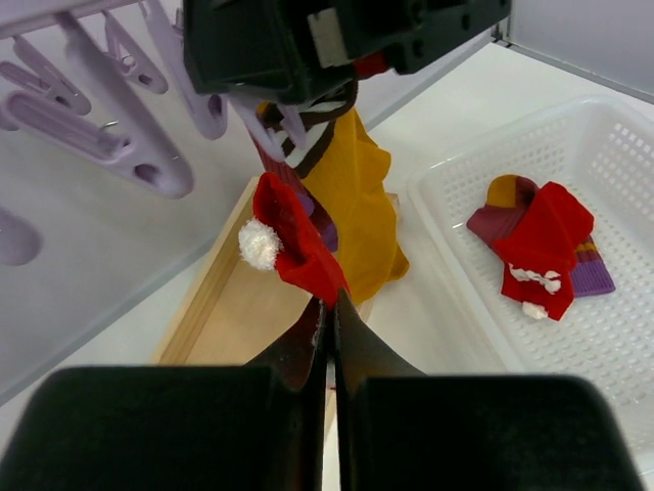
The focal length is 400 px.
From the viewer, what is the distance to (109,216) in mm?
544

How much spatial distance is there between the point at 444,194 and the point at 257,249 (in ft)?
1.314

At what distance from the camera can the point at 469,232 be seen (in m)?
0.522

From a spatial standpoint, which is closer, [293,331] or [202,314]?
[293,331]

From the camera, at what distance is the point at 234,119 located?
0.567 meters

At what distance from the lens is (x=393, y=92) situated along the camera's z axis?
702 millimetres

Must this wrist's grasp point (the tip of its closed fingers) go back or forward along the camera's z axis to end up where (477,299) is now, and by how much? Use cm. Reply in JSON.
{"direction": "forward", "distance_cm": 22.5}

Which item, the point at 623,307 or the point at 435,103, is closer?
the point at 623,307

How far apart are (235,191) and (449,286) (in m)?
0.361

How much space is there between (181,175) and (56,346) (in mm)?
627

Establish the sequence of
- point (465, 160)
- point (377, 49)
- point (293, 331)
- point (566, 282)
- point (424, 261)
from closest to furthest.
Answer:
point (377, 49)
point (293, 331)
point (566, 282)
point (465, 160)
point (424, 261)

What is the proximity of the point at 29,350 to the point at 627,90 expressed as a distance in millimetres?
1003

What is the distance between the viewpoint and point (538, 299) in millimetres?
432

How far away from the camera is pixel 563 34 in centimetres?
67.6

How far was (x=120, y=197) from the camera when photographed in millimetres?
538

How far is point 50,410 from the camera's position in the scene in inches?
1.27

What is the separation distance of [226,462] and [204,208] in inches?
24.94

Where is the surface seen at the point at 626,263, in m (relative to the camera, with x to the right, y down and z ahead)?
(0.335, 0.018, 0.451)

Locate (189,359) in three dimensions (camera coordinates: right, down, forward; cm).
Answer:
(-19.3, 15.1, 53.8)

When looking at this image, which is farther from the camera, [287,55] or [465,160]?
[465,160]

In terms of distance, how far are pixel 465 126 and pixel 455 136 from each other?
2.7 cm

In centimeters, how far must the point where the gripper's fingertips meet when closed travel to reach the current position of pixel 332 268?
1.2

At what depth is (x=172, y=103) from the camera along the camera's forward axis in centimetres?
50.4

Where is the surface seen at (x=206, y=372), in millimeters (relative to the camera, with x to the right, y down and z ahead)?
(-11, 11, 35)

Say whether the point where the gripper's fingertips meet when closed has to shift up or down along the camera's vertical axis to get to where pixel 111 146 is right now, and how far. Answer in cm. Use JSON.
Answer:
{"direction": "up", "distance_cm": 5.1}

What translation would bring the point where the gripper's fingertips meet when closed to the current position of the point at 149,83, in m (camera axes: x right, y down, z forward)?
(-0.136, -0.142, 0.149)

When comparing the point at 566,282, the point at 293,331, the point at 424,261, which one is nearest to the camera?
the point at 293,331
